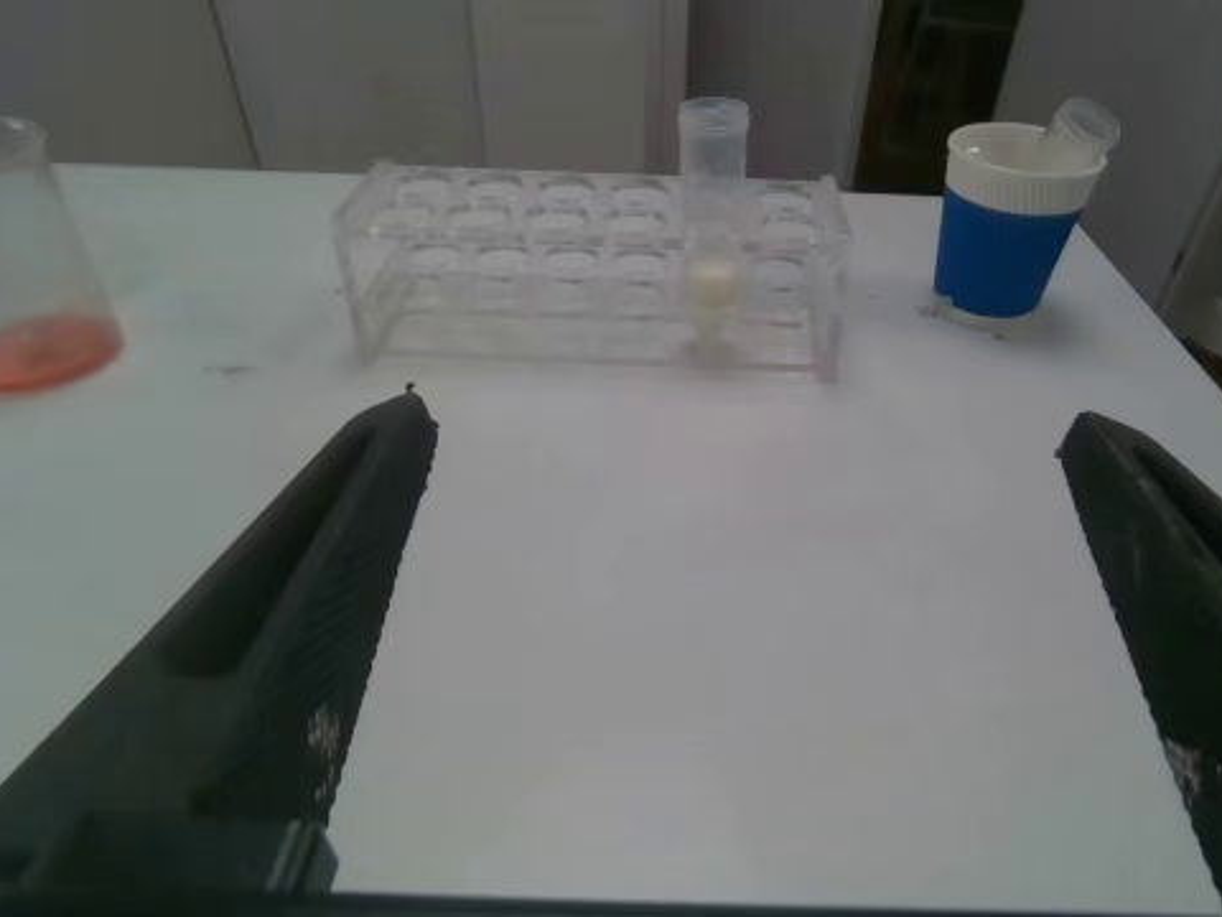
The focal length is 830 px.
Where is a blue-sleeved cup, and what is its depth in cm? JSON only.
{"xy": [1017, 187], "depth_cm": 39.9}
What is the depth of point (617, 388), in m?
0.402
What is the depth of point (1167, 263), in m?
1.515
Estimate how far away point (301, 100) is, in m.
1.325
